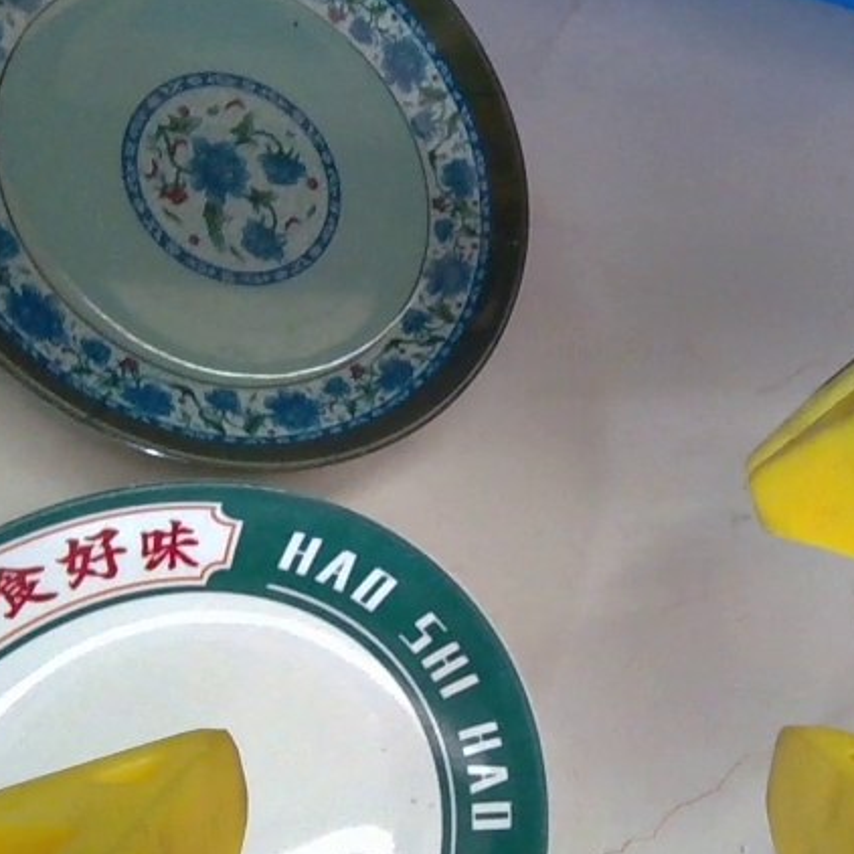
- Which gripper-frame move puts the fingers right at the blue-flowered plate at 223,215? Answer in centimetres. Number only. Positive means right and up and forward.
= (-7.0, +4.4, +13.6)
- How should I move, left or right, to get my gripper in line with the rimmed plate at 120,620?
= left
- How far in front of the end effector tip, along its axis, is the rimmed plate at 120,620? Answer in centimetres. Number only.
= 7.5
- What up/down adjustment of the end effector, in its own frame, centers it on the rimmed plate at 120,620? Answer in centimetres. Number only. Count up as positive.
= -3.5
